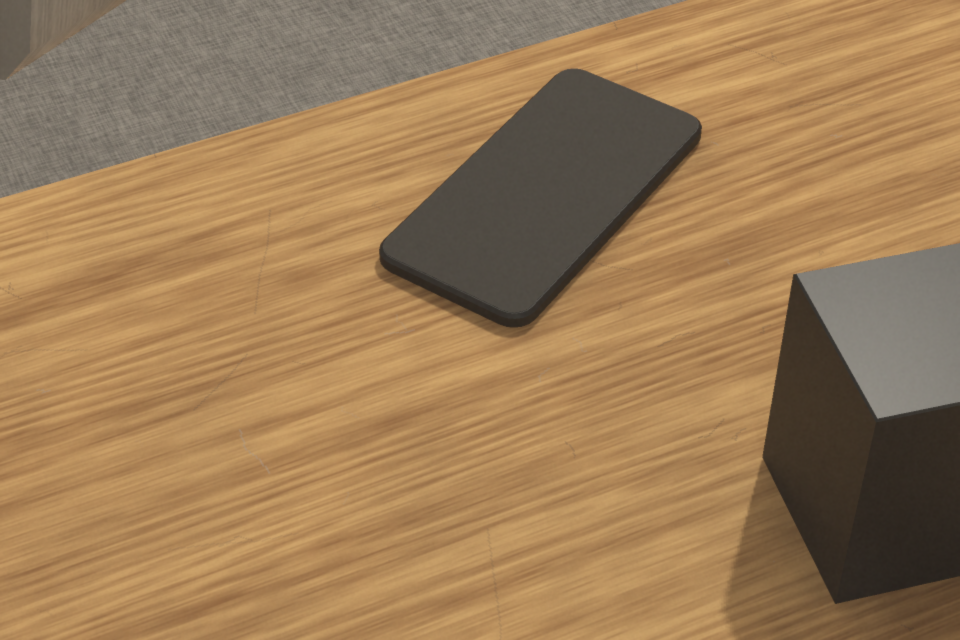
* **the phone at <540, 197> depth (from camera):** 86.3 cm.
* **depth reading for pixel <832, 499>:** 70.6 cm.
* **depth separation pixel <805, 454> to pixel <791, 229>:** 14.0 cm.
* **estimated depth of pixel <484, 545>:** 74.0 cm.
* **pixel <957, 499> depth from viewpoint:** 69.8 cm.
